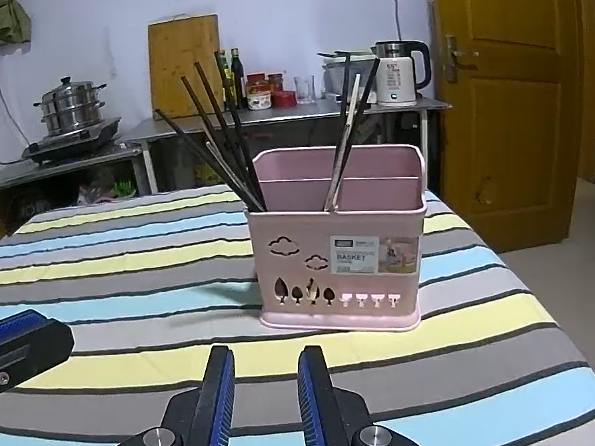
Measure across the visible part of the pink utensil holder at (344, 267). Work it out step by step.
True span: about 13.8 cm
Edges: (250, 237), (422, 237)
Apparent span = 422 - 250 = 172 px
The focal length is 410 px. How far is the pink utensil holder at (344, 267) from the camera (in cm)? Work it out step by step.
Depth = focal length * true span / apparent span = 410 * 13.8 / 172 = 32.9 cm
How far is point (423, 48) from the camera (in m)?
1.233
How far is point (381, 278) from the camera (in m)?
0.326
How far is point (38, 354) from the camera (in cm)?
14.2
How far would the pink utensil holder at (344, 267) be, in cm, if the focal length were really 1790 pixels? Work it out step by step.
Depth = focal length * true span / apparent span = 1790 * 13.8 / 172 = 143.6 cm
